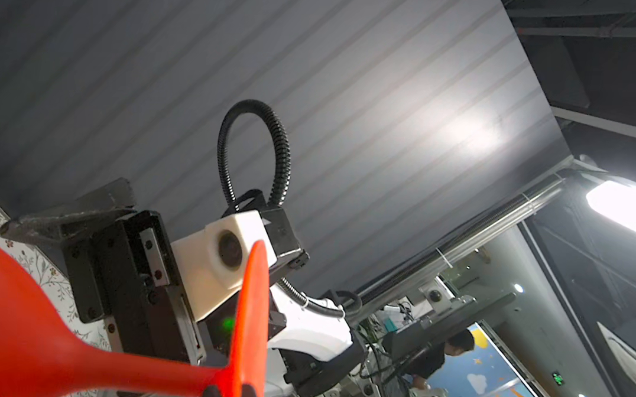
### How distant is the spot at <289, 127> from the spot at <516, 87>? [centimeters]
41.4 centimeters.

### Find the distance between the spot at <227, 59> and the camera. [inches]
27.2 inches.

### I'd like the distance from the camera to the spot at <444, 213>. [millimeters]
891 millimeters.

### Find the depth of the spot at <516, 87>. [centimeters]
82.1 centimeters.

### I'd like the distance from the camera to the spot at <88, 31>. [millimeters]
620 millimeters.

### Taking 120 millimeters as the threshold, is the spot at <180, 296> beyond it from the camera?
Yes.

